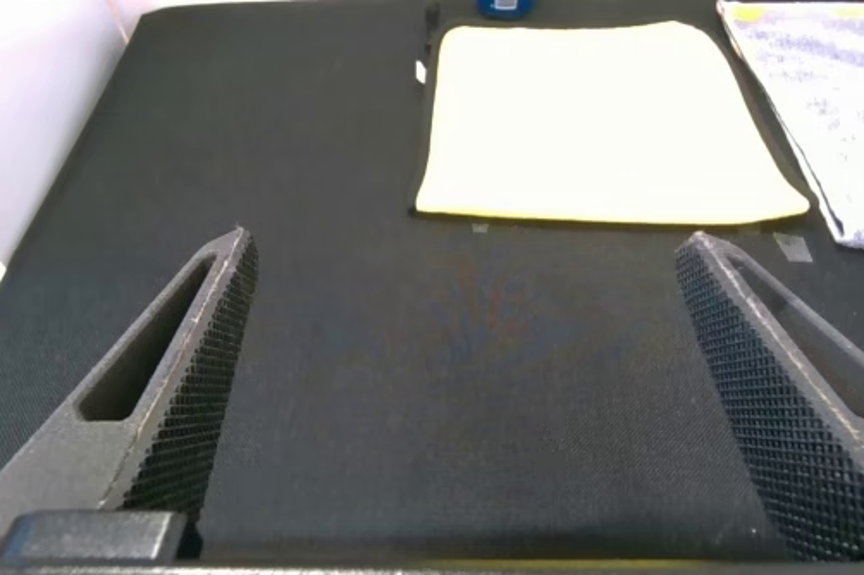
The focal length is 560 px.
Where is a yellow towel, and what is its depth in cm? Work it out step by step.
Location: (592, 128)
Opposite edges: (432, 123), (752, 123)
Size in pixels = 752 - 432 = 320 px
Actual size ≈ 29.6 cm
Depth = focal length · actual size / size in pixels = 560 · 29.6 / 320 = 51.8 cm
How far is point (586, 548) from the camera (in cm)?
29.5
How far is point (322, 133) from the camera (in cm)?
53.7
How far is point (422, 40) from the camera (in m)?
0.644
